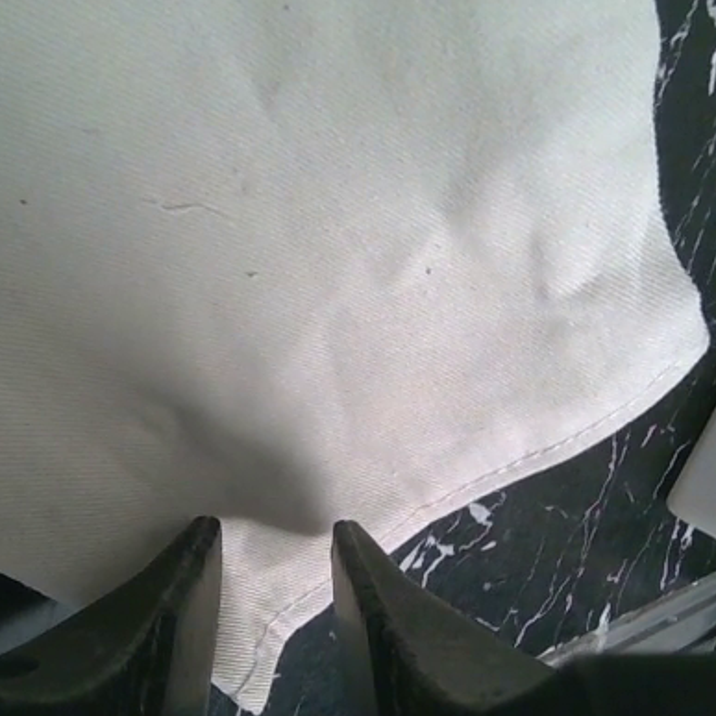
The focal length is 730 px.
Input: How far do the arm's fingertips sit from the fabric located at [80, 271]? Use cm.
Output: Roughly 6.5cm
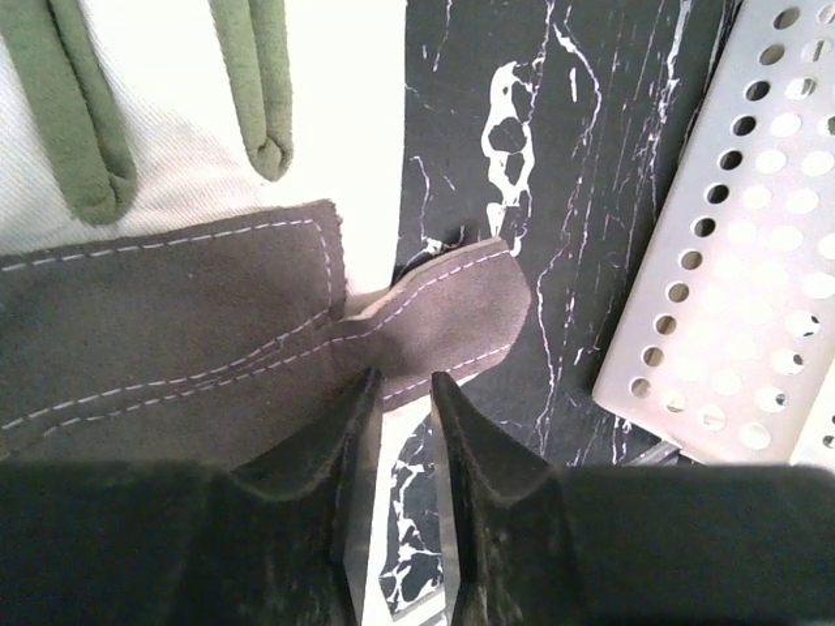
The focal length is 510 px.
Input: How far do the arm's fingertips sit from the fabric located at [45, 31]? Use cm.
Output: Roughly 11.0cm
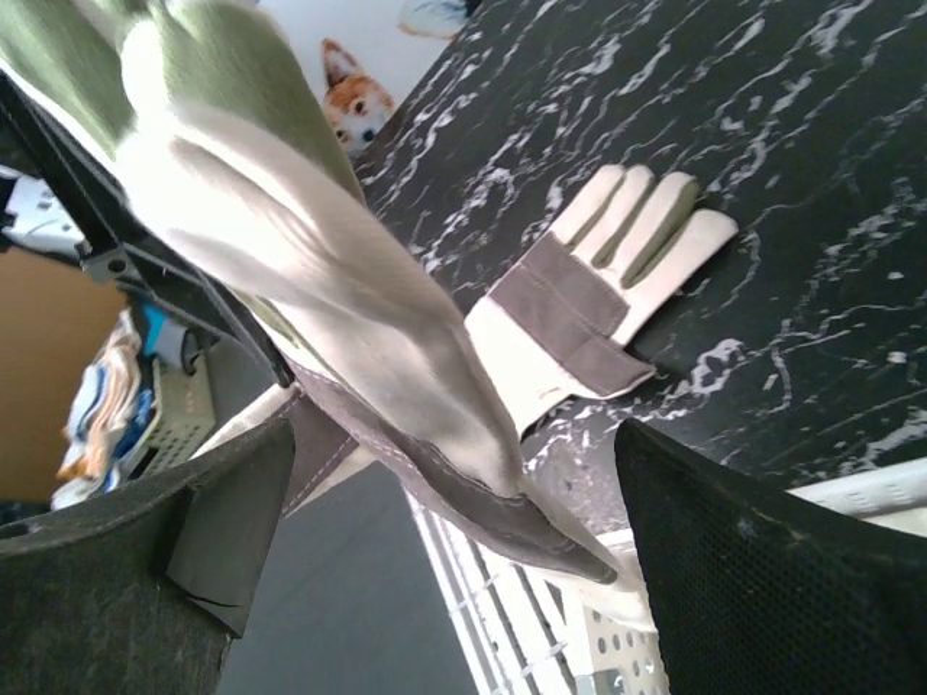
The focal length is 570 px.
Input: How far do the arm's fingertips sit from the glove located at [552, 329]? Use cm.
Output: Roughly 31.9cm
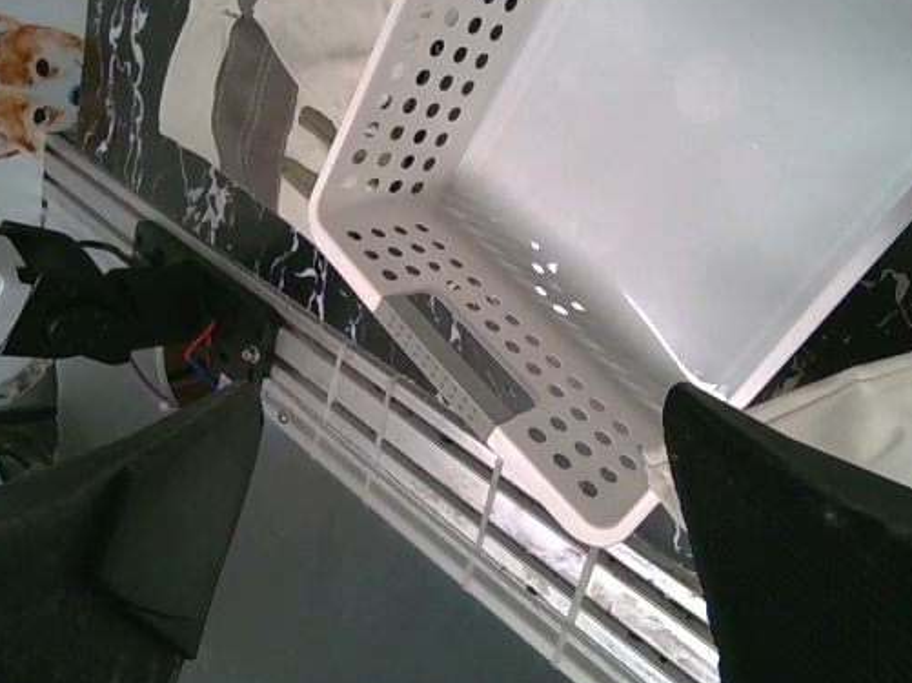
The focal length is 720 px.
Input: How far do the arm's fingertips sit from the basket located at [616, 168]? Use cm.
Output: Roughly 21.2cm
